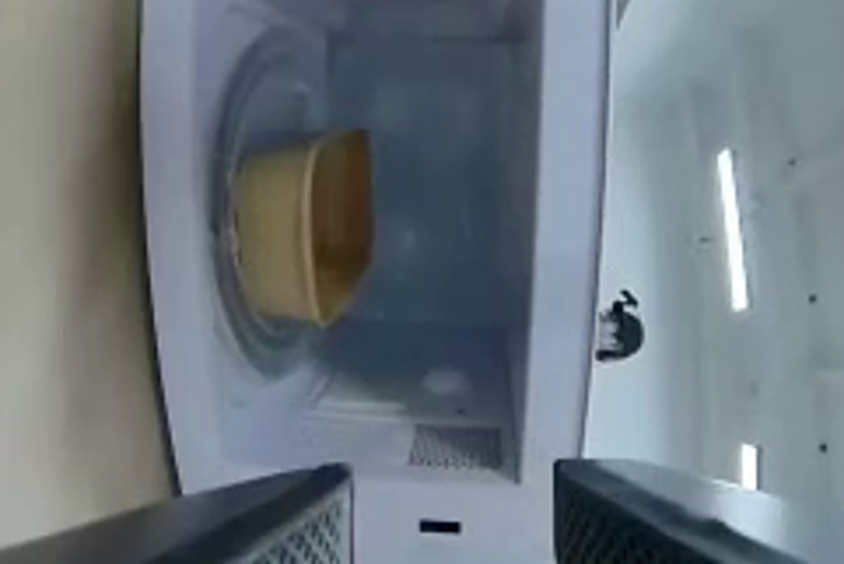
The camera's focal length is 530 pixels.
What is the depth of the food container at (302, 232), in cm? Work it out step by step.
Physical size ≈ 10.2 cm
Opposite edges: (301, 141), (301, 320)
Apparent size = 320 − 141 = 179 px
Distance = focal length × physical size ÷ apparent size = 530 × 10.2 ÷ 179 = 30.2 cm
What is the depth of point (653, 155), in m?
4.943
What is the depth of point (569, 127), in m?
0.240
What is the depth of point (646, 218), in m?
4.832
